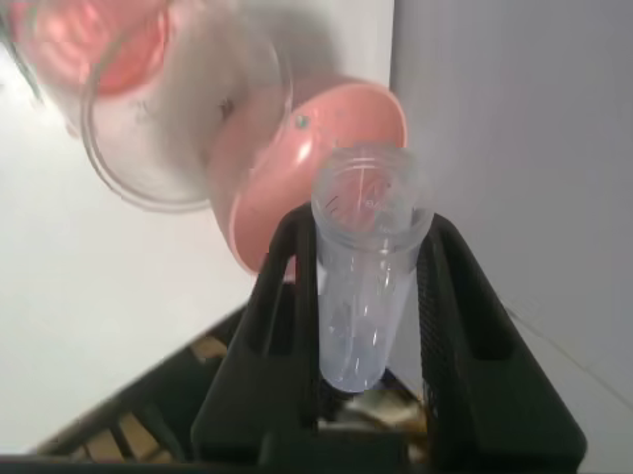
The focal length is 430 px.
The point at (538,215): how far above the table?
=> ~16.2 cm
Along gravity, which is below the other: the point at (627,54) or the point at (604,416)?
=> the point at (627,54)
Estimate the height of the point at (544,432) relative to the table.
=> ~24.1 cm
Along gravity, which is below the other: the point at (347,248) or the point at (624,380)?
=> the point at (347,248)
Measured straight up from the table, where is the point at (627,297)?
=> ~24.5 cm
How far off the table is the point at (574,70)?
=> ~14.4 cm
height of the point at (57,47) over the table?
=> ~0.0 cm
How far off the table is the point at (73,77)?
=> ~0.0 cm
